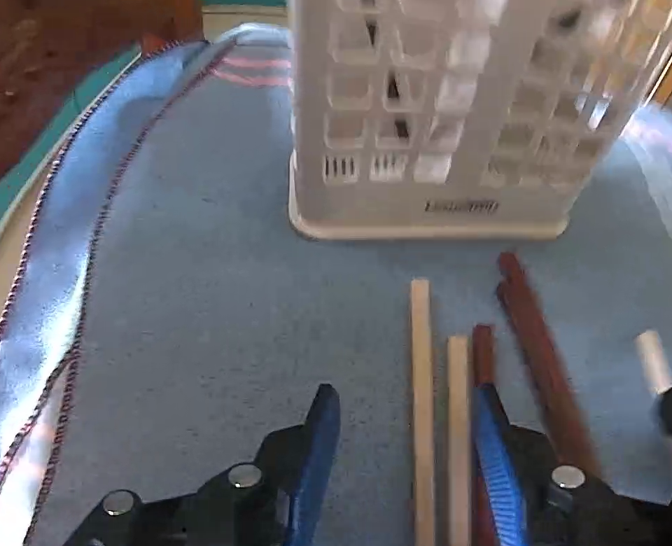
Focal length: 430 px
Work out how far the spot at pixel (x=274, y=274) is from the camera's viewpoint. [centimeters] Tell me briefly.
The spot at pixel (x=274, y=274) is at a depth of 15.9 cm.
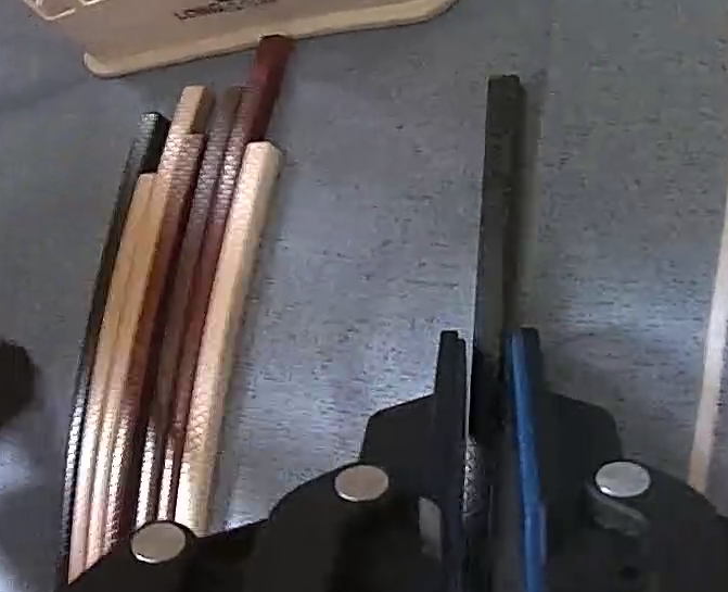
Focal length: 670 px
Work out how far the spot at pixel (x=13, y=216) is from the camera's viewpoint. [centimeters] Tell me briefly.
The spot at pixel (x=13, y=216) is at a depth of 20.2 cm.
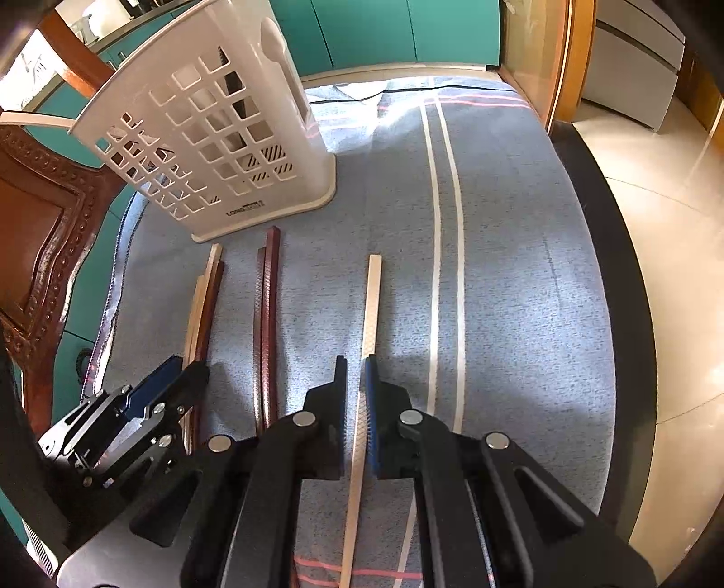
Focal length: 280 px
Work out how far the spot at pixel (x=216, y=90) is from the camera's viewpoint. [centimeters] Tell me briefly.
The spot at pixel (x=216, y=90) is at a depth of 9.7 cm.
